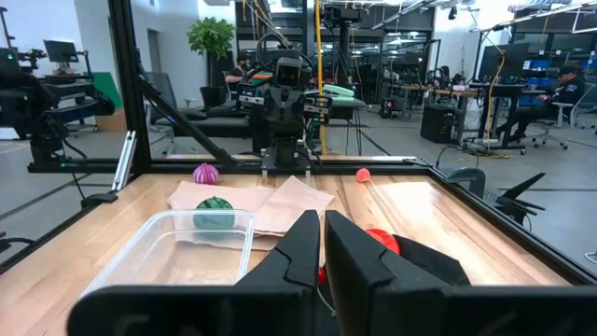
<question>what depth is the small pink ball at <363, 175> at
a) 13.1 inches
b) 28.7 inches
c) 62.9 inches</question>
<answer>b</answer>
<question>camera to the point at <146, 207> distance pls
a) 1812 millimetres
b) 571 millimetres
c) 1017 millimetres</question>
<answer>b</answer>
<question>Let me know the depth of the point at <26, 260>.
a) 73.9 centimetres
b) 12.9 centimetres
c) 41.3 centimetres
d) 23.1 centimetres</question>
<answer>c</answer>
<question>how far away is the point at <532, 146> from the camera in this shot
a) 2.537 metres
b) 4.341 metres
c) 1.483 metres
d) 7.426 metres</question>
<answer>b</answer>
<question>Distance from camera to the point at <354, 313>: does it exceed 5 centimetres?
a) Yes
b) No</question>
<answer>a</answer>
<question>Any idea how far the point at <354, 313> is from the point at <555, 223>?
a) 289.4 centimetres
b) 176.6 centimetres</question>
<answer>a</answer>
